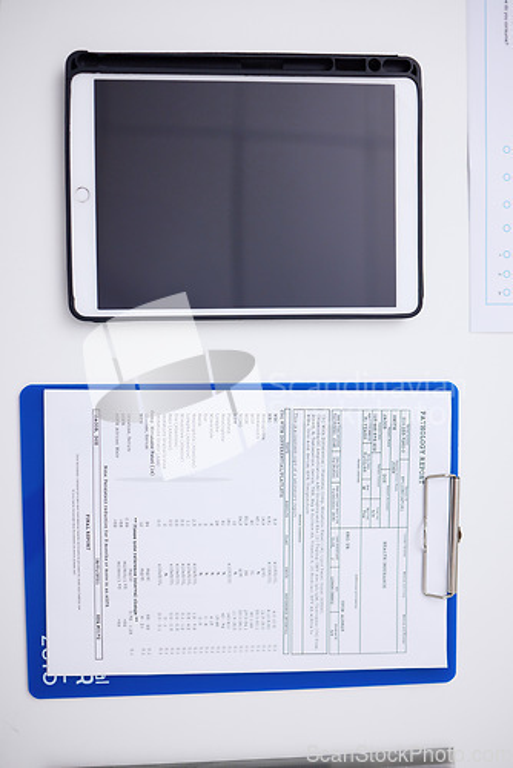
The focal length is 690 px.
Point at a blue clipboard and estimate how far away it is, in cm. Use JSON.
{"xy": [183, 682], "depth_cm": 51.1}
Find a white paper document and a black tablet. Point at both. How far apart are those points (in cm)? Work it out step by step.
White paper document: at (241, 530), depth ≈ 50.7 cm
Black tablet: at (244, 185), depth ≈ 49.0 cm
Difference across the image ≈ 25.1 cm
Depth difference = 50.7 - 49.0 = 1.7 cm
Total distance = √(difference across the image² + depth difference²) = √(25.1² + 1.7²) = 25.2 cm
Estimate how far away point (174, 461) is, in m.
0.503
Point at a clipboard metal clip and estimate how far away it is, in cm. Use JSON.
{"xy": [450, 536], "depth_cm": 51.3}
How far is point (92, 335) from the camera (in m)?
0.501
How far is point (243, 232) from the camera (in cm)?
49.0
